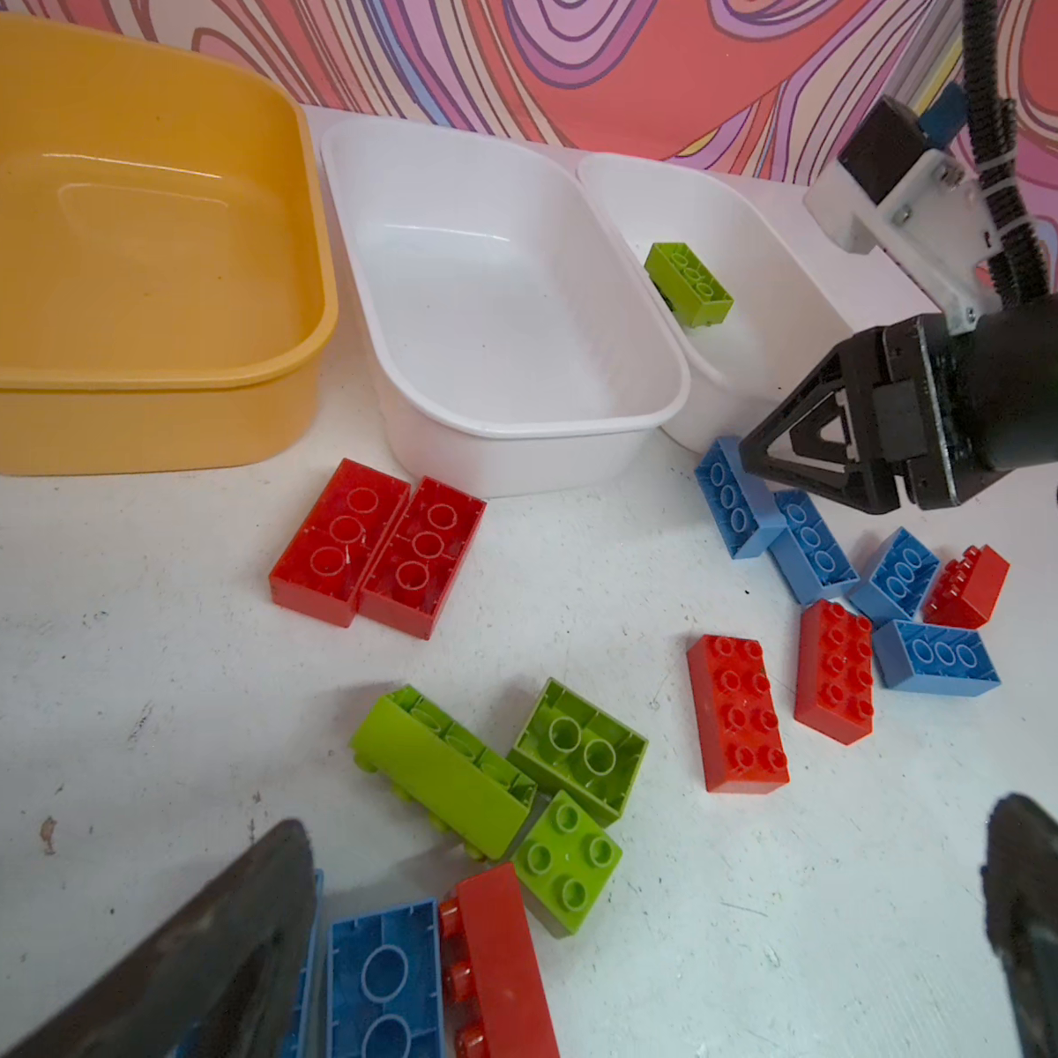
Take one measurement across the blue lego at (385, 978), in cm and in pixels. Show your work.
Actual size ≈ 3.3 cm
Opposite edges: (326, 978), (442, 978)
Apparent size = 442 − 326 = 116 px
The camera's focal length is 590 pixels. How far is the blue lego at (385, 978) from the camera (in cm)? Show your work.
Depth = focal length × actual size / apparent size = 590 × 3.3 / 116 = 16.8 cm
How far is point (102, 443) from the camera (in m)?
0.23
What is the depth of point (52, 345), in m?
0.27
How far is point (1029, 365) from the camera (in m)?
0.21
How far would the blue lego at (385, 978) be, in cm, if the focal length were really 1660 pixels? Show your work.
Depth = focal length × actual size / apparent size = 1660 × 3.3 / 116 = 47.2 cm
